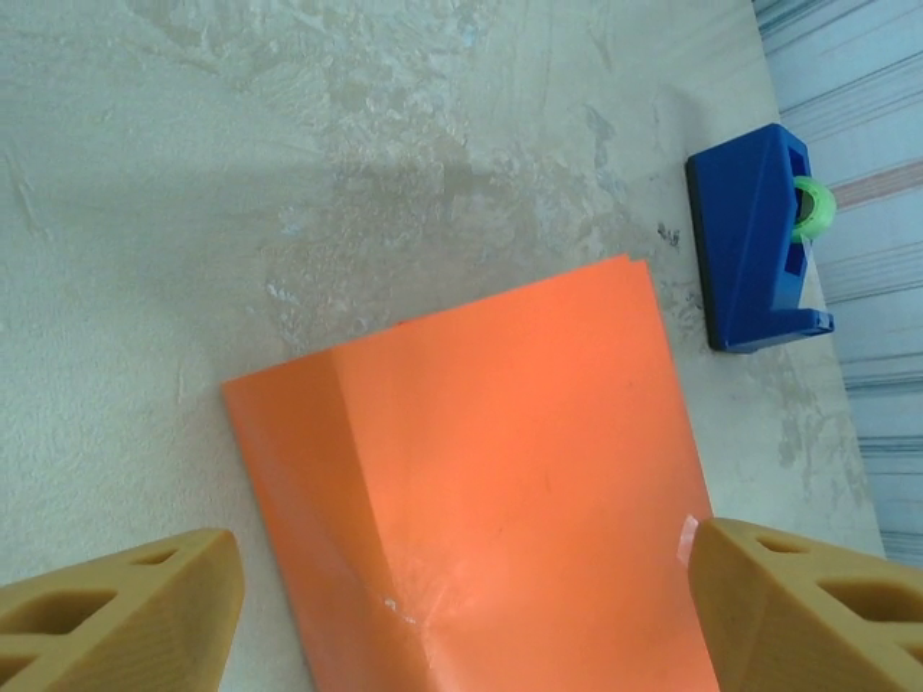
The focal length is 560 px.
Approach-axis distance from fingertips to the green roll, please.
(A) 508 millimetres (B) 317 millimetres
B

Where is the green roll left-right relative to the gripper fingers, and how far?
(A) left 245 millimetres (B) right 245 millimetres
B

